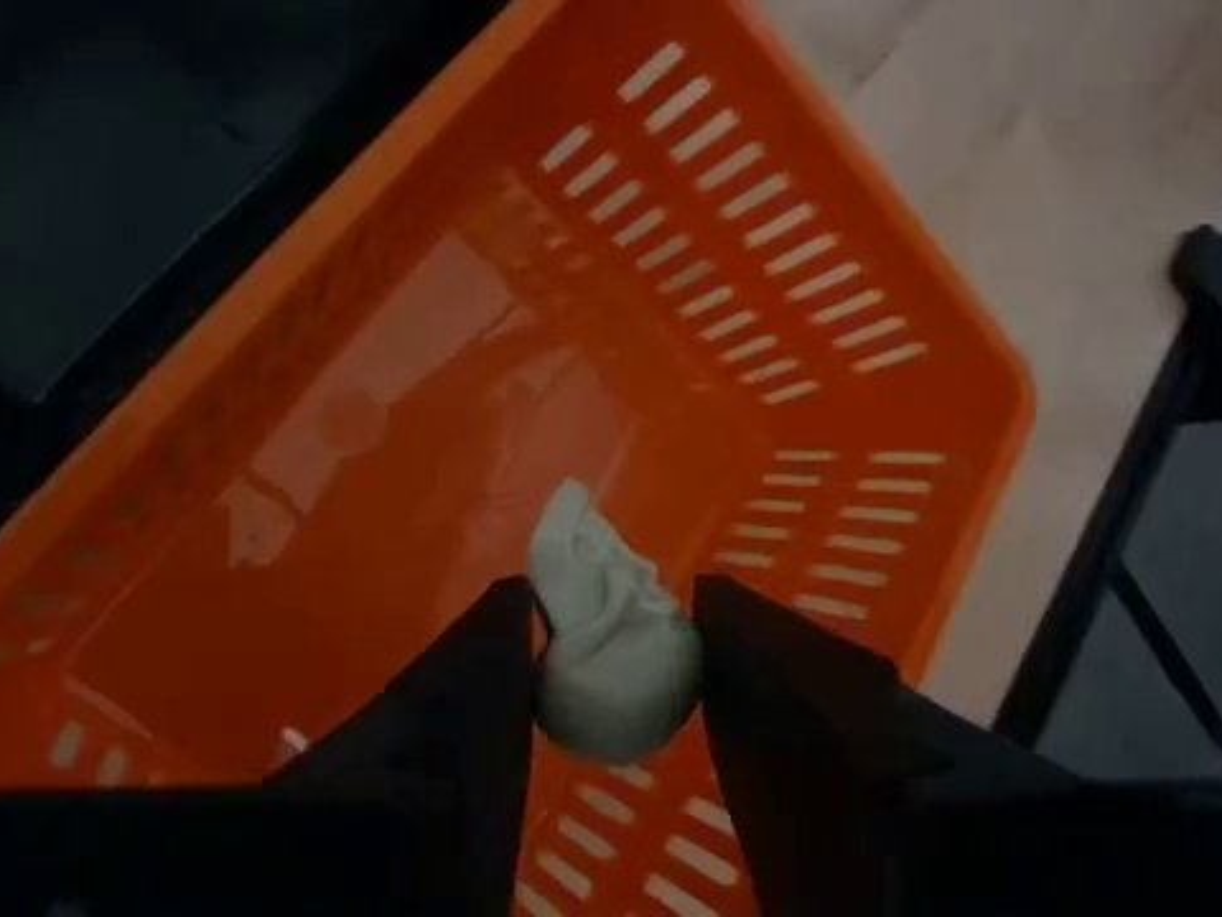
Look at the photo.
Determine the physical width of the cream-white skull-like trinket. (Unit: millimeters) No need to be exact.
=> Looks like 16 mm.
How long is the cream-white skull-like trinket physically (millimeters)? No need to be exact.
=> 31 mm or so.
